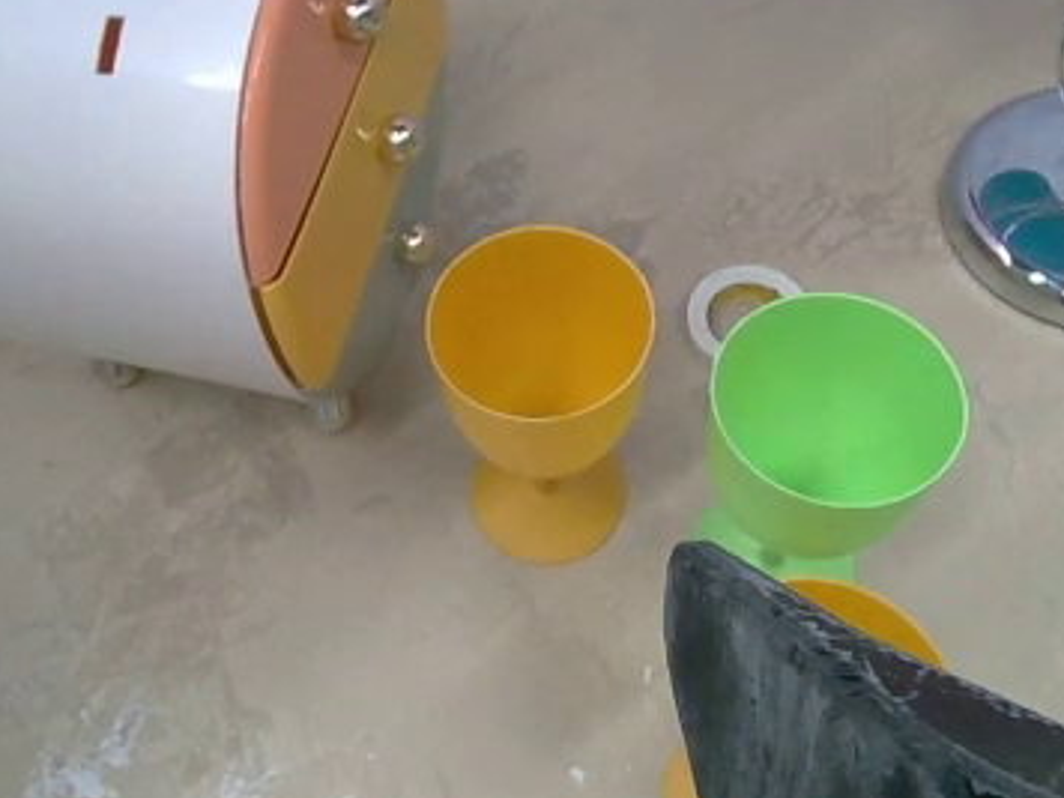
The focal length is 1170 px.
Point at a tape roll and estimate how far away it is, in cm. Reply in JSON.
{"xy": [742, 282], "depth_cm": 60.3}
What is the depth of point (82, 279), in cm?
47.4
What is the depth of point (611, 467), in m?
0.568
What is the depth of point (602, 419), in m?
0.422
